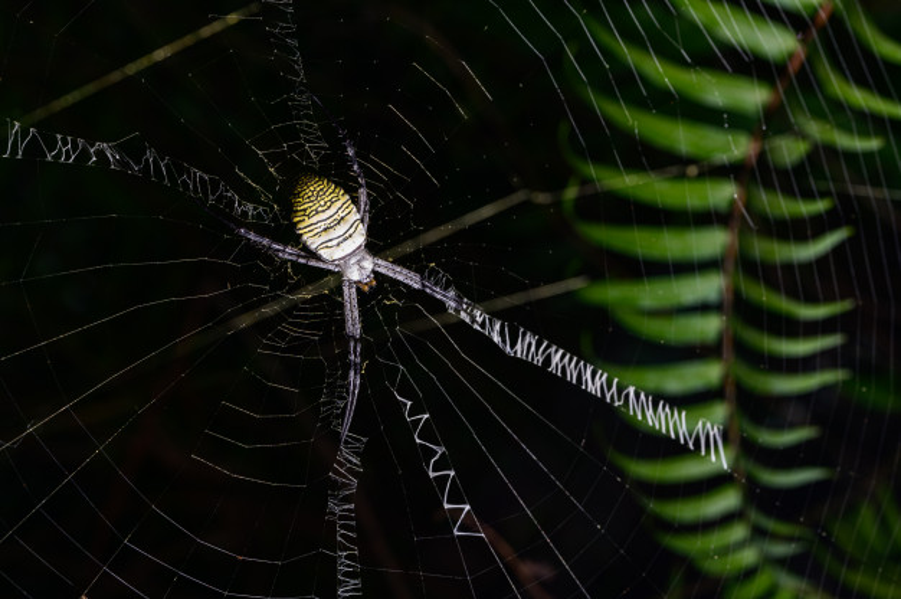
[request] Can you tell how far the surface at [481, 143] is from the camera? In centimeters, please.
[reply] 21.8
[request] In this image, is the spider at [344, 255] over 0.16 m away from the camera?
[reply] Yep
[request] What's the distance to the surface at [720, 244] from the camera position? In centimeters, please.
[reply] 20.3
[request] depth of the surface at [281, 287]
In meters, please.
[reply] 0.210
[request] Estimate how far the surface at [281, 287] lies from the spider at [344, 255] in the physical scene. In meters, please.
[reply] 0.013
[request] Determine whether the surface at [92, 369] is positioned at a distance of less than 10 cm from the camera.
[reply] Nope
